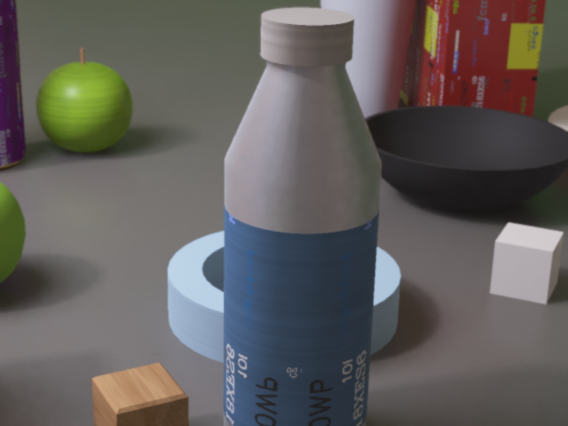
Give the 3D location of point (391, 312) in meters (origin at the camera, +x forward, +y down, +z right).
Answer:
(0.473, 0.044, 0.048)

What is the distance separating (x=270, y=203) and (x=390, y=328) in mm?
155

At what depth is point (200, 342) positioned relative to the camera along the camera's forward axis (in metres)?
0.461

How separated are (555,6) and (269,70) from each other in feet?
3.378

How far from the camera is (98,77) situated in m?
0.695

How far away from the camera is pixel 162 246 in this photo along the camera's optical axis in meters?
0.573

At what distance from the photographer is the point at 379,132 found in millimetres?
681

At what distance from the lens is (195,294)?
0.463 metres

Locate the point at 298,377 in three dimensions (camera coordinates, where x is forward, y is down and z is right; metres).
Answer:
(0.360, 0.056, 0.005)

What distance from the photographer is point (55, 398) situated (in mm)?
426

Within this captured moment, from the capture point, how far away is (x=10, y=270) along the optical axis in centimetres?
50.3

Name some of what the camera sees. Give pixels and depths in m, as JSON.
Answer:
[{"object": "bottle", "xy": [300, 233], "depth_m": 0.341}]

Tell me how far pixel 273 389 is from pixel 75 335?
0.145 m

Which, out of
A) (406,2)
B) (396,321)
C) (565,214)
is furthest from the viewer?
(406,2)

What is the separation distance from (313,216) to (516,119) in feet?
1.262

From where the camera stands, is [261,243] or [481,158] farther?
[481,158]

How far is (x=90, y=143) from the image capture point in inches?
27.56

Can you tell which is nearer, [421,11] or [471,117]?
[471,117]
